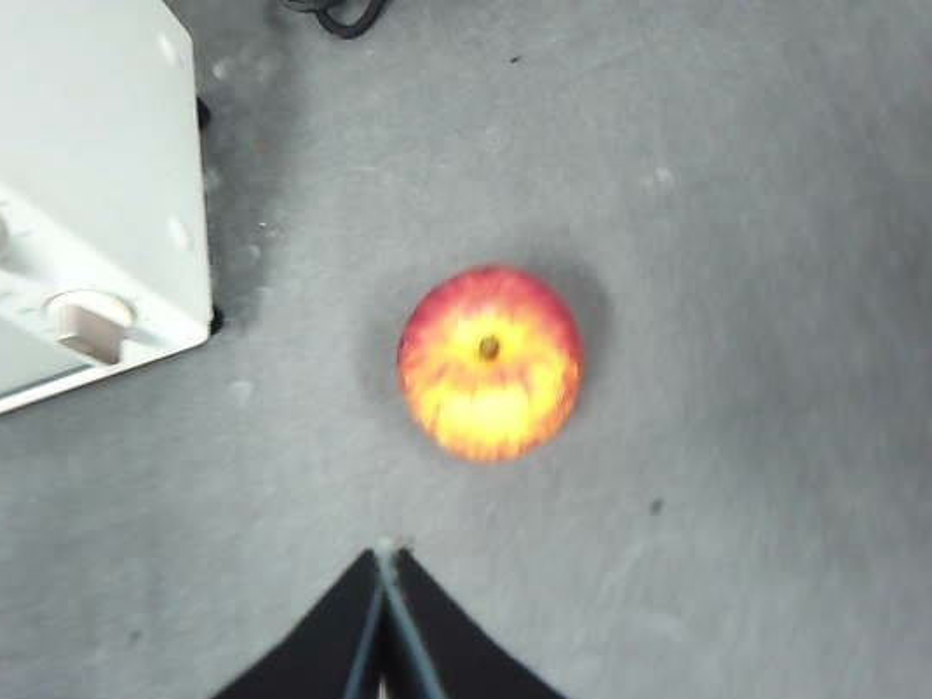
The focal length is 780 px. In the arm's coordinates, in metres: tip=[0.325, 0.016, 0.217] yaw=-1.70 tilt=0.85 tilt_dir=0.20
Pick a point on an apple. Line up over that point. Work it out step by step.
Apple: pixel (492, 363)
Spot straight below the gripper: (556, 683)
Gap right in the picture ≈ -0.006 m
Gap up in the picture ≈ 0.108 m
Picture right, in the arm's axes = (cos(yaw), sin(yaw)) = (cos(-1.70), sin(-1.70)) = (-0.129, -0.992)
Picture up, in the arm's axes = (-sin(yaw), cos(yaw)) = (0.992, -0.129)
Move = gap right × picture right + gap up × picture up = -0.006 × (-0.129, -0.992) + 0.108 × (0.992, -0.129) = (0.108, -0.008) m
New position = tip + move = (0.325, 0.016) + (0.108, -0.008) = (0.433, 0.008) m
Distance to move = √(0.108² + (-0.008)²) = 0.108 m
Already lined up (within 0.02 m)? 0.108 ≥ 0.02, so no
